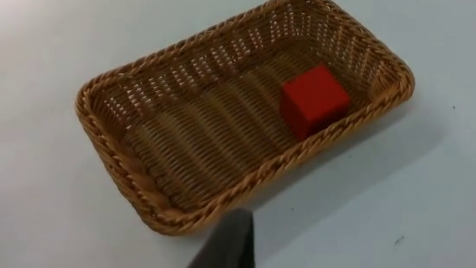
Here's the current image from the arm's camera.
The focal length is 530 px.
**Would a 3.6 centimeters slot accommodate the cube widthwise? (yes/no)**
no

**How far away from the viewer does the cube sit? Use cm.**
approx. 49.9 centimeters

